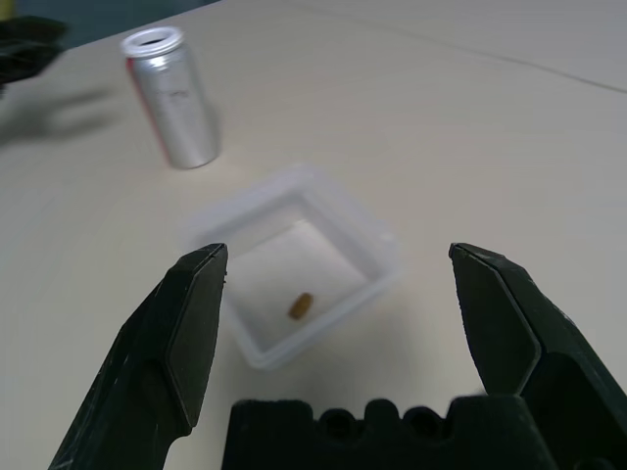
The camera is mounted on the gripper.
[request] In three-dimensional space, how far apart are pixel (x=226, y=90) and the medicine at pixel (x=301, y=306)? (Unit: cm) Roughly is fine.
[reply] Around 35 cm.
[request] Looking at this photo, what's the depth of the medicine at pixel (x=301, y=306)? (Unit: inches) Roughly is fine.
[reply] Around 10 in.
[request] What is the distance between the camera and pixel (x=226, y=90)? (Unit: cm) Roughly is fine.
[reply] Roughly 49 cm from the viewpoint.
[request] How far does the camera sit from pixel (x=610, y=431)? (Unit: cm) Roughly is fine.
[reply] Somewhere near 6 cm.
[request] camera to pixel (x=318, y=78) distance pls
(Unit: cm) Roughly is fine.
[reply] 48 cm.
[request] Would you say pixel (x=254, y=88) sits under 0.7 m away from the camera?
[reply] yes
